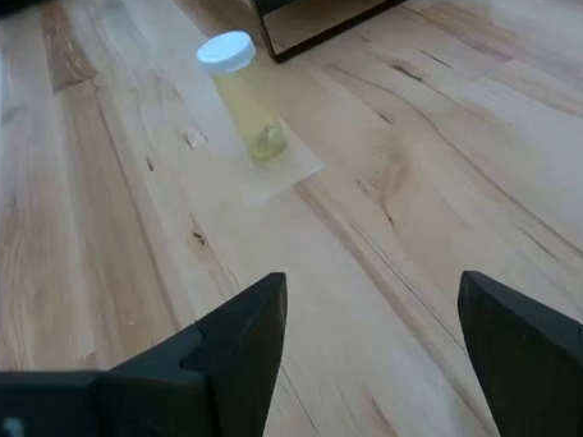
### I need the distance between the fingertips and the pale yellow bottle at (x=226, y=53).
Approximately 13.4 centimetres

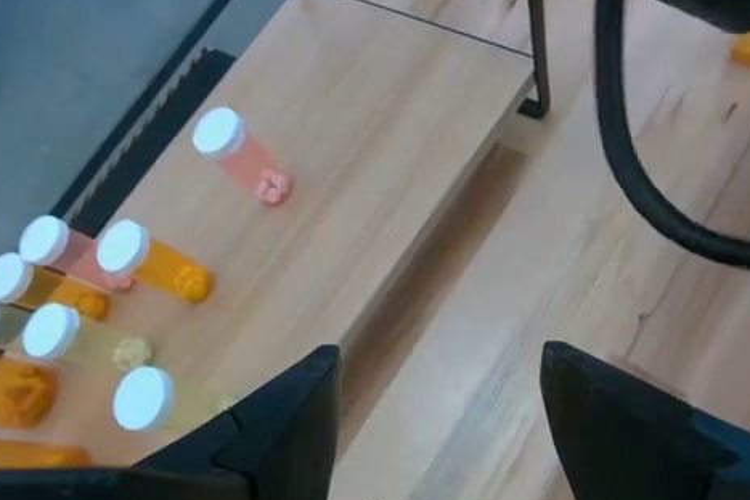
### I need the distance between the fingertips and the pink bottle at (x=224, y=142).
Approximately 19.4 centimetres

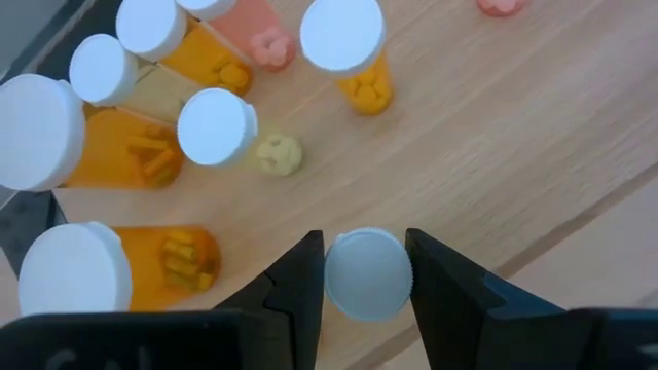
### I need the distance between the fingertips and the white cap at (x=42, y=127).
Approximately 12.6 centimetres

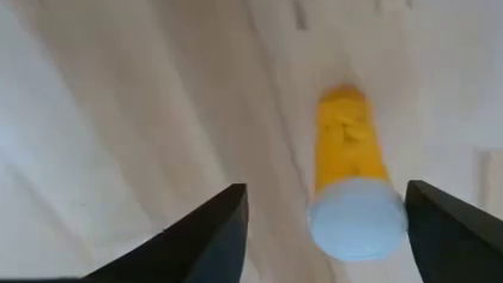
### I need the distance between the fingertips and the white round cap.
Approximately 1.3 centimetres

